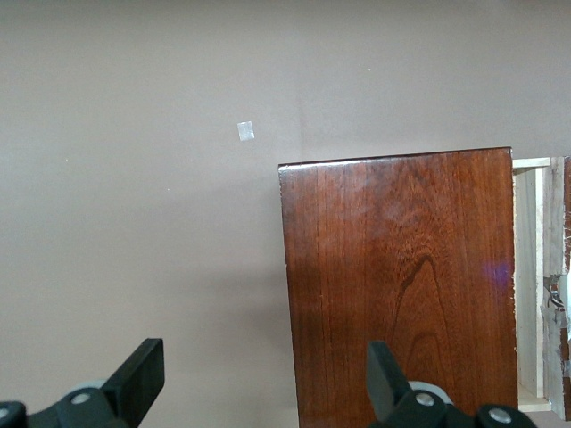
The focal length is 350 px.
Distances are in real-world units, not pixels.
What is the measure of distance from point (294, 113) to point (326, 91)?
62 millimetres

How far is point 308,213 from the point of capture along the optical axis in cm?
38.1

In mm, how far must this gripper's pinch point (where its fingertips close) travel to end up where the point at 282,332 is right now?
467

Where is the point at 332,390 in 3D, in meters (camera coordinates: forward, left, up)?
(0.397, -0.051, -0.199)

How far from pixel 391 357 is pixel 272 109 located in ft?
1.65

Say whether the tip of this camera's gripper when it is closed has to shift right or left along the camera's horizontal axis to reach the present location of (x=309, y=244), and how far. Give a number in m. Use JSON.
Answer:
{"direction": "right", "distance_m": 0.033}

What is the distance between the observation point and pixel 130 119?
57.8 cm

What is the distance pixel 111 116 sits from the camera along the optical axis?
57.8cm

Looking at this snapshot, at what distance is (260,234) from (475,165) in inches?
13.55

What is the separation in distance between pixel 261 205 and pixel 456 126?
348 millimetres

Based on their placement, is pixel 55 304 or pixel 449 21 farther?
pixel 55 304

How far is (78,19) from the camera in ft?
1.85

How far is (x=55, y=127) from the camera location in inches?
22.91

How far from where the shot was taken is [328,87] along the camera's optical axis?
56.6 cm

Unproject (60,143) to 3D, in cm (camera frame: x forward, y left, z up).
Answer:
(58.4, 38.9, 12.8)

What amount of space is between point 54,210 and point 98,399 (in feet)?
1.98

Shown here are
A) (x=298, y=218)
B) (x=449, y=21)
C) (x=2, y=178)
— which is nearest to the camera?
(x=298, y=218)

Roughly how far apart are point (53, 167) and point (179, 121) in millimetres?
234

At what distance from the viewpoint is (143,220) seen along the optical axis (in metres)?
0.59

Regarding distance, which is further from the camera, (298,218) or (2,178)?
(2,178)

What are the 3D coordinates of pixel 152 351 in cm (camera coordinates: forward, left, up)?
(13.9, 5.5, -5.4)

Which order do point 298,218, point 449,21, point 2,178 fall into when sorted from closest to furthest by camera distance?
point 298,218
point 449,21
point 2,178

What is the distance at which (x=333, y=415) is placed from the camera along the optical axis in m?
0.40

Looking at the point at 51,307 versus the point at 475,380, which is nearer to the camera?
the point at 475,380

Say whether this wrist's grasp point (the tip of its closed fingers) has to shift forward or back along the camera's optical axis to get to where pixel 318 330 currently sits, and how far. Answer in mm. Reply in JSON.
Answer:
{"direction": "forward", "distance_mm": 227}

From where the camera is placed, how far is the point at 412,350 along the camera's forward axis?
391 millimetres

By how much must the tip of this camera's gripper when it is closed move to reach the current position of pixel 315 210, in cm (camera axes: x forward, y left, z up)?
(21.6, -4.0, 7.0)
